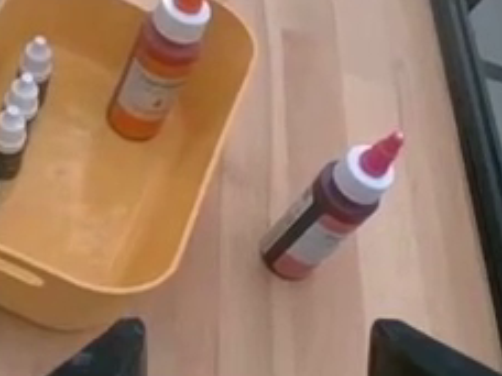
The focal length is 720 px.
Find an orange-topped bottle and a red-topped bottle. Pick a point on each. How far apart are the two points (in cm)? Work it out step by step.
Orange-topped bottle: pixel (166, 53), depth ≈ 37.8 cm
Red-topped bottle: pixel (337, 201), depth ≈ 36.8 cm
Difference in the image plane ≈ 11.8 cm
Depth difference = 37.8 - 36.8 = 1.0 cm
Straight-line distance = √(difference in the image plane² + depth difference²) = √(11.8² + 1.0²) = 11.8 cm
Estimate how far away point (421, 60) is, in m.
0.584
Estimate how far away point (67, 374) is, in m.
0.085
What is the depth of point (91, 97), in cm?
43.9
